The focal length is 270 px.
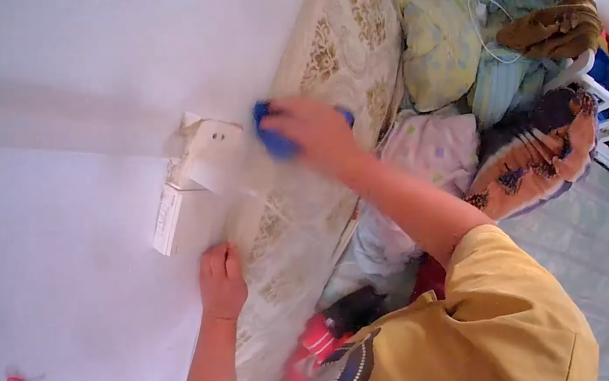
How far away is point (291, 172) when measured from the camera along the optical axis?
1.432 ft

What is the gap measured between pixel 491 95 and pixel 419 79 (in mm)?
221

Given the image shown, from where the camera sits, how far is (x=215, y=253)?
0.402 metres

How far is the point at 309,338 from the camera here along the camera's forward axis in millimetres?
906

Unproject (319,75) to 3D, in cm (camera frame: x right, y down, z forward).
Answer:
(2.6, -19.0, 41.8)

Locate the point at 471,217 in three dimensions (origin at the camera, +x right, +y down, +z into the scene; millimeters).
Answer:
(232, 39, 319)

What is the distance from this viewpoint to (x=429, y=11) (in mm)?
516

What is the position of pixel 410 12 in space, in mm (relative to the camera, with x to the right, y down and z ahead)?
(280, -449, 536)

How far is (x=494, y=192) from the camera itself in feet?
1.806

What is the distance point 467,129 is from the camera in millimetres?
667

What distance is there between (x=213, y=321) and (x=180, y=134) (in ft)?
0.985

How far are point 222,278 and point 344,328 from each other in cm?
71.2

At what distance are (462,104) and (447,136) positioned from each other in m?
0.109

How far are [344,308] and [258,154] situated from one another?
0.765 metres

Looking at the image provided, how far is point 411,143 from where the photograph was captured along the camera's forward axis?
0.727 m

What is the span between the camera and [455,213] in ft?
1.063

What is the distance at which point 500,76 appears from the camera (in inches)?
21.11
